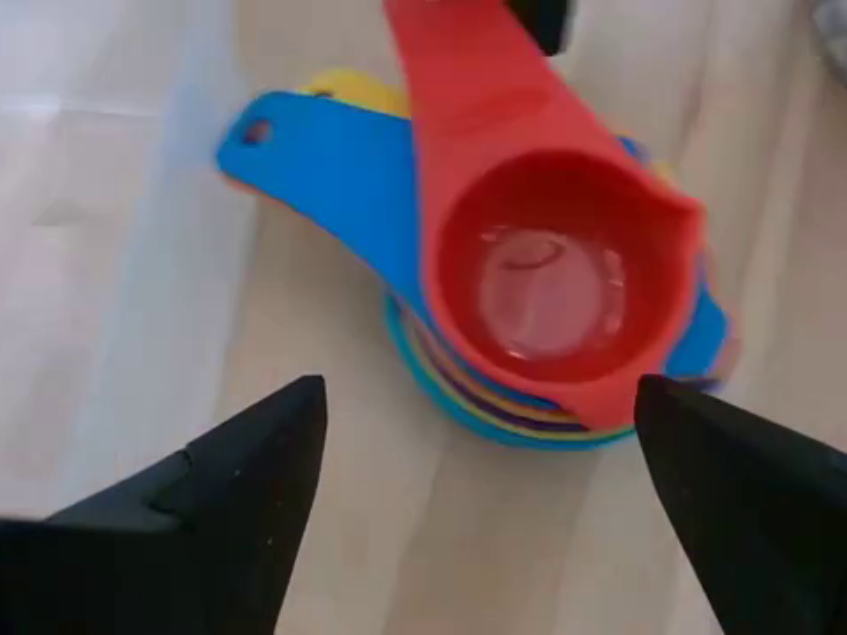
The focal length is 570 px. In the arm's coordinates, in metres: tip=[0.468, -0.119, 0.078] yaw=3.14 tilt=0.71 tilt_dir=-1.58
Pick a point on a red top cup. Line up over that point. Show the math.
Red top cup: pixel (560, 237)
Going straight down, the gripper lands at: (455, 459)
Error right in the image ≈ 0.026 m
Error up in the image ≈ 0.051 m
Image right, in the arm's axes = (cos(yaw), sin(yaw)) = (cos(3.14), sin(3.14)) = (-1.000, 0.002)
Image up, in the arm's axes = (-sin(yaw), cos(yaw)) = (-0.002, -1.000)
Move = error right * image right + error up * image up = 0.026 * (-1.000, 0.002) + 0.051 * (-0.002, -1.000) = (-0.026, -0.051) m
Goal = tip + move = (0.468, -0.119) + (-0.026, -0.051) = (0.442, -0.170) m
Length of the move = sqrt((-0.026)^2 + (-0.051)^2) = 0.057 m
Already lined up (within 0.02 m)? 0.057 >= 0.02, so no
